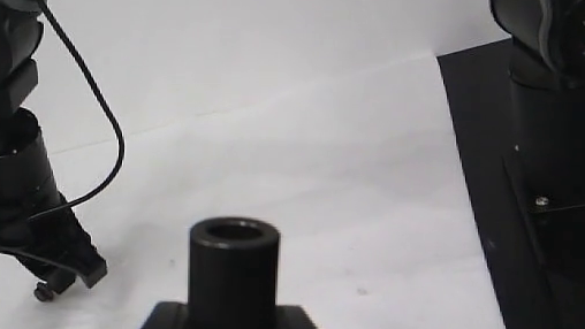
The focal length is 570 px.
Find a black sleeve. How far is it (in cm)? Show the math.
Pixel: (235, 293)
Opposite edges: (186, 309), (277, 315)
Span in the image = √((277 - 186)² + (315 - 309)²) = 91 px
Real span ≈ 1.8 cm
Distance from the camera = focal length · real span / span in the image = 570 · 1.8 / 91 = 11.3 cm
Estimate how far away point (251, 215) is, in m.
0.514
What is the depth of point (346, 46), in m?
0.645
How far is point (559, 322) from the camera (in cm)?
31.5
